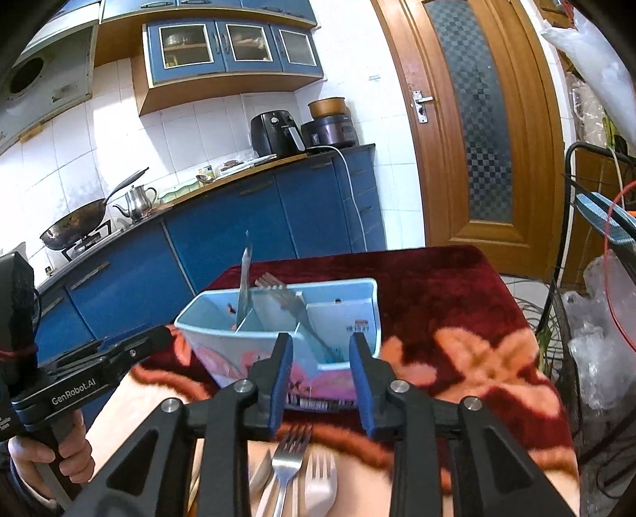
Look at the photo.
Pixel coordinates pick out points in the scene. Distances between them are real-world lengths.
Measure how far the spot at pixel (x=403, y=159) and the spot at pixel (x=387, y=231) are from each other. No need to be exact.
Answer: approximately 52 cm
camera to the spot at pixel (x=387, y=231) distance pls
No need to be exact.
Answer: approximately 164 cm
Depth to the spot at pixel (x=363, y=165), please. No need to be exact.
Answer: approximately 137 cm
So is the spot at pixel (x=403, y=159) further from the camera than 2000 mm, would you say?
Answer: no
